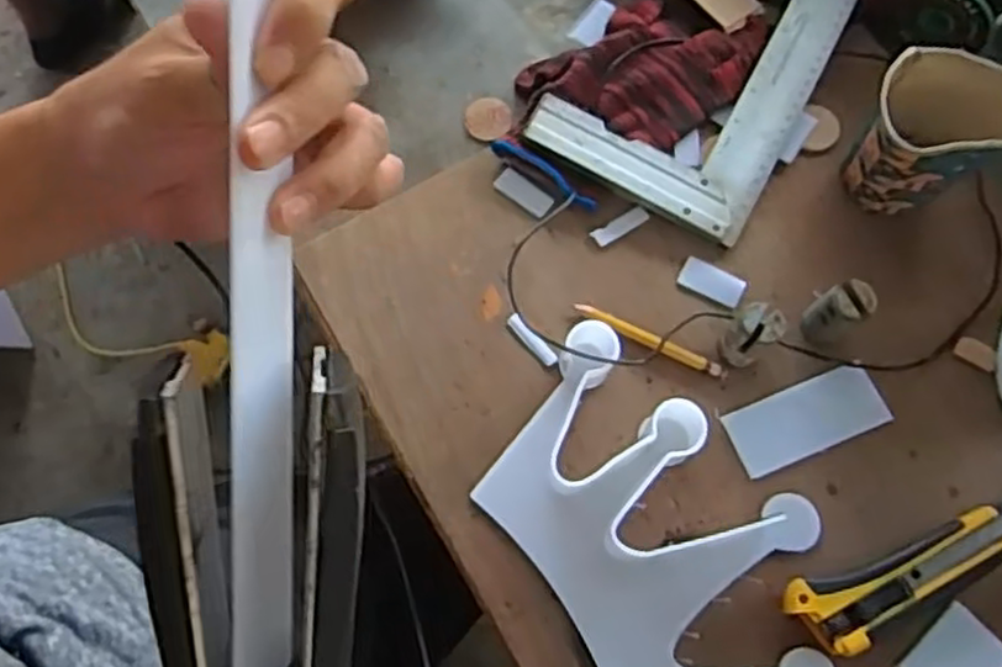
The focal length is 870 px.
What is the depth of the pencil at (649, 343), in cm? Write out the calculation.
Opposite edges: (573, 306), (723, 375)
Actual size across the view ≈ 10.0 cm
Size in the image = √((723 − 573)² + (375 − 306)²) = 165 px
Depth = focal length × actual size / size in the image = 870 × 10.0 / 165 = 52.7 cm
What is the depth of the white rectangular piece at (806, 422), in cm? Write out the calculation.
Opposite edges: (735, 449), (876, 389)
Actual size across the view ≈ 9.0 cm
Size in the image = √((876 − 735)² + (449 − 389)²) = 153 px
Depth = focal length × actual size / size in the image = 870 × 9.0 / 153 = 51.2 cm
